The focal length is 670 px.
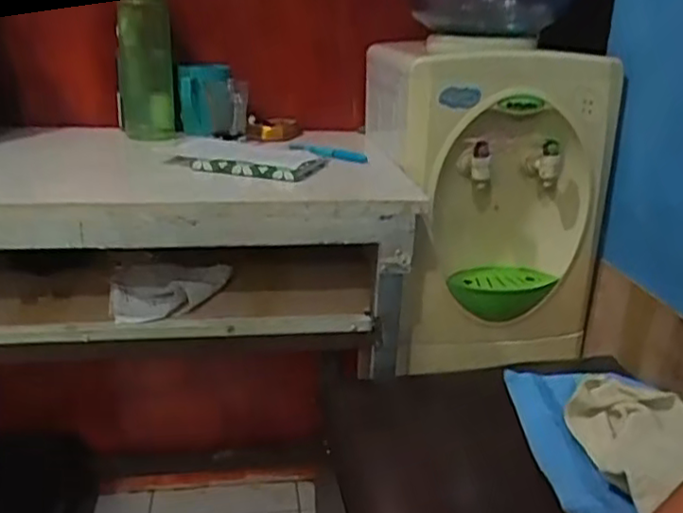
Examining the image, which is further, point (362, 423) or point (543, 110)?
point (543, 110)

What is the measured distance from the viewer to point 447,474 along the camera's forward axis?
85.5 cm

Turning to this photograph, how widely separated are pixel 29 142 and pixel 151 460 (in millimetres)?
815

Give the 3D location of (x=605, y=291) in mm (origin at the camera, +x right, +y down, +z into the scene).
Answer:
(414, 54, 1053)

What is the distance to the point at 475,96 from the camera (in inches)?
36.69

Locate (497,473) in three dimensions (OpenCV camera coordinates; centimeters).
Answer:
(20.0, 27.9, 86.6)

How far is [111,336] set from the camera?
2.593 ft

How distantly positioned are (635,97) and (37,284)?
855mm

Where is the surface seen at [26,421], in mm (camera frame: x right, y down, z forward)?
(-619, 324, 1319)

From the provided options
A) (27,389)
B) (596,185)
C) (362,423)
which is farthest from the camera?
(27,389)

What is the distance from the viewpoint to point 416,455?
0.842 metres

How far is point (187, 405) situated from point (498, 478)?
0.705 meters

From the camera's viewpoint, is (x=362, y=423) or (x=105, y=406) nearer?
(x=362, y=423)

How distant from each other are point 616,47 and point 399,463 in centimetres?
64.8

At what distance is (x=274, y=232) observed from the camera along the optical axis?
77.3 centimetres

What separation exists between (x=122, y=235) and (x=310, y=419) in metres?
0.765

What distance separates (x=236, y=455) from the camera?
4.709 ft

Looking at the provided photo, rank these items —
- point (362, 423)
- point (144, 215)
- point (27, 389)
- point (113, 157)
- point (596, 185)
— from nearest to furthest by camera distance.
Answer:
1. point (144, 215)
2. point (362, 423)
3. point (113, 157)
4. point (596, 185)
5. point (27, 389)

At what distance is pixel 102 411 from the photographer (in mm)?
1329

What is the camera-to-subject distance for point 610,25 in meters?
1.023

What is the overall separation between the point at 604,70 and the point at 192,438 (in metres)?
1.047

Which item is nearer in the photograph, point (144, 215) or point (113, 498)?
point (144, 215)

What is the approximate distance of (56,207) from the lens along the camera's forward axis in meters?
0.707
